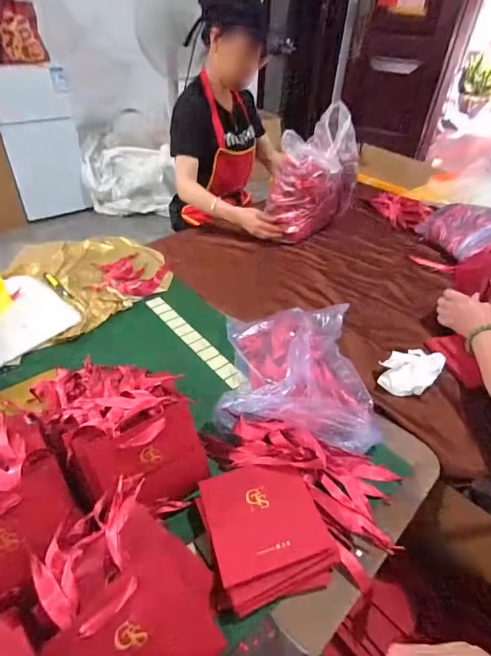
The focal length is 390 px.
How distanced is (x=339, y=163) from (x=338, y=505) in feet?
2.908

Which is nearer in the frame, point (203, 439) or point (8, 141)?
point (203, 439)

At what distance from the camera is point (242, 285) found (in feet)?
4.120

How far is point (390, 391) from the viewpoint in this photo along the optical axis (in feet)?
2.406

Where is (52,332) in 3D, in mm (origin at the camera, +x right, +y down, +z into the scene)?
(-388, 10, 787)

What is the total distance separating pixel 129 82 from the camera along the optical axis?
6.923 ft

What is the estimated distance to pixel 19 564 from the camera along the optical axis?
44.7 centimetres

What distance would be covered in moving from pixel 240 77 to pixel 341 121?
0.399m

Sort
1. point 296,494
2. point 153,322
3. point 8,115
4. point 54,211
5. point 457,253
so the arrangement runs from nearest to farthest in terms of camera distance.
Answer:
point 296,494
point 153,322
point 457,253
point 8,115
point 54,211

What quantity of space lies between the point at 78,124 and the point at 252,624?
240.8cm

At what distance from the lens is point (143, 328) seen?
837 millimetres

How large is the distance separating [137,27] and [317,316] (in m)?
1.984

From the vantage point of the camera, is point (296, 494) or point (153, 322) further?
point (153, 322)

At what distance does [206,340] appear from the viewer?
80.9 cm

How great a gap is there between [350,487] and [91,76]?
2.331 meters

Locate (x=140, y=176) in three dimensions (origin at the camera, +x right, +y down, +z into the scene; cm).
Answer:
(-57.7, -83.5, 216.1)

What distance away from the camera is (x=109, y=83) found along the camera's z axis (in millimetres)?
2090

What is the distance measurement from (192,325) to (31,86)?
1767mm

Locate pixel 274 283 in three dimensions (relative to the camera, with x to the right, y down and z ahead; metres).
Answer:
(0.095, -0.145, 1.269)

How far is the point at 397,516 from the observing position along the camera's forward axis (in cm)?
58.0

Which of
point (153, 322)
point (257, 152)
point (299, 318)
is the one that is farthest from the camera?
point (257, 152)

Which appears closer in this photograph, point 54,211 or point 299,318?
point 299,318

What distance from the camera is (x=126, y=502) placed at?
1.540 ft
